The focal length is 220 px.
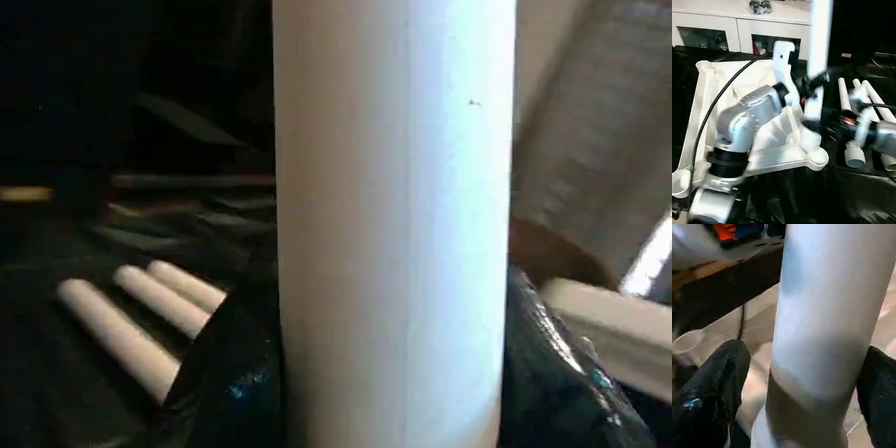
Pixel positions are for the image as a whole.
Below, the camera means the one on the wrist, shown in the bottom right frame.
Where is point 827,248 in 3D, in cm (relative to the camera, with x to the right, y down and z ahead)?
(1.3, -2.5, 6.5)

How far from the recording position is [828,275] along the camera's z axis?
6.7 centimetres

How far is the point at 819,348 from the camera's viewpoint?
0.076 metres

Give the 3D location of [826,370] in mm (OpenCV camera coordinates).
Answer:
(15, 12, 79)

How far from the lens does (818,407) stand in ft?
0.282

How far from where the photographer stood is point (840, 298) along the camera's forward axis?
0.069 metres

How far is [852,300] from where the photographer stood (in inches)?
2.74

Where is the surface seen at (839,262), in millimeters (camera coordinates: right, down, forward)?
(16, -21, 65)

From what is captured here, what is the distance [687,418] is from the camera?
60 mm

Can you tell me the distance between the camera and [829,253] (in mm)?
65

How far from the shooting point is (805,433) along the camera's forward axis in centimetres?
9.0

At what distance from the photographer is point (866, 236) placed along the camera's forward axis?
0.063m
